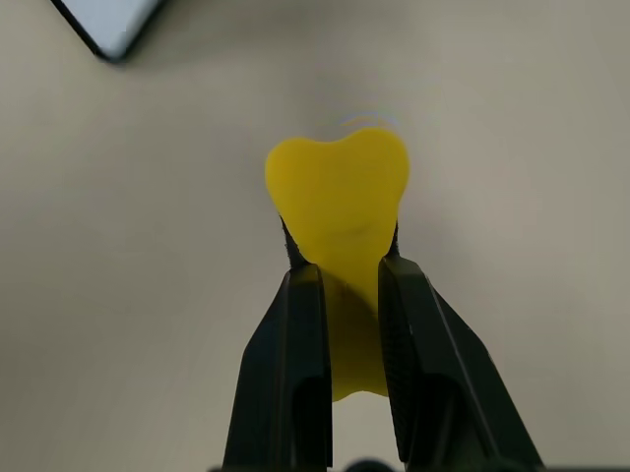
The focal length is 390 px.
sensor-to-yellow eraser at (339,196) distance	9.2 centimeters
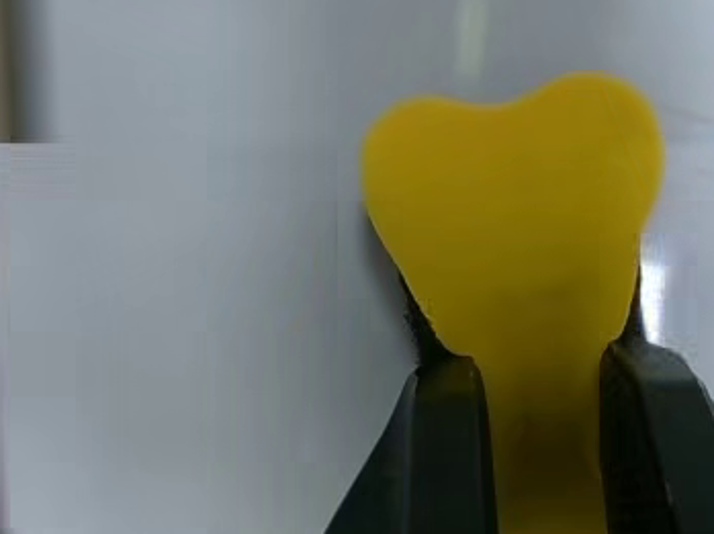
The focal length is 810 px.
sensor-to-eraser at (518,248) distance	9.3 centimeters
